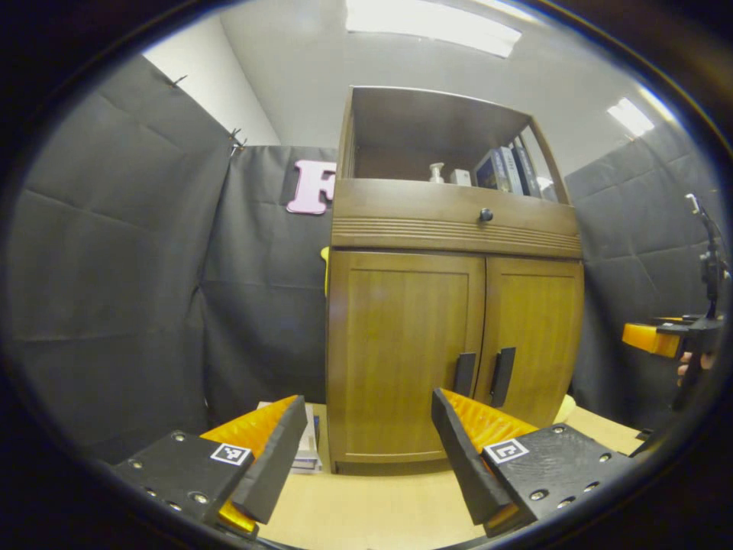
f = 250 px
how far away is point (482, 396) from the camera in this shot
I need it in centimeters. -> 41.9 centimetres.
Which of point (382, 259) and point (214, 141) is the camera farther from? -> Point (214, 141).
Along the viewing direction, how far away is point (470, 431) (centimeters)? -> 8.7 centimetres.
In this picture, how far from the camera is point (334, 202) (centimeters)? -> 45.7 centimetres.
